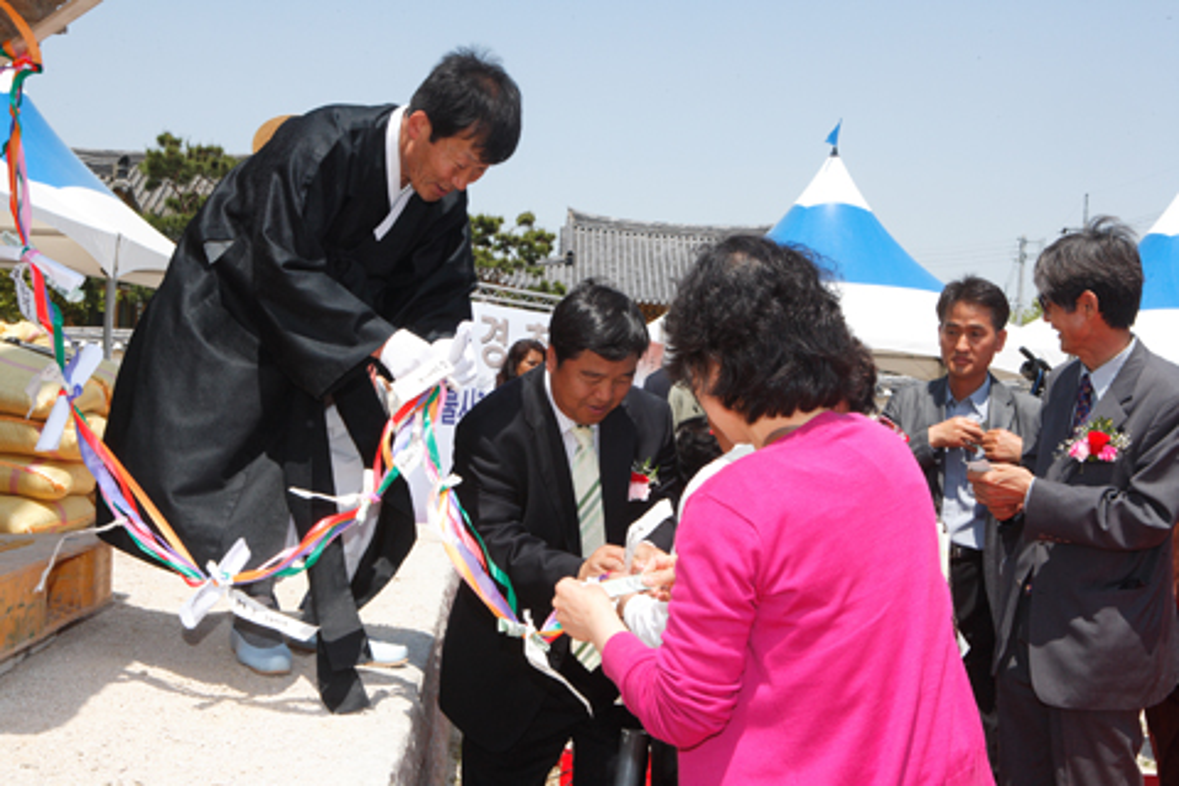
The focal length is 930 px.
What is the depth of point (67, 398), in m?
2.266
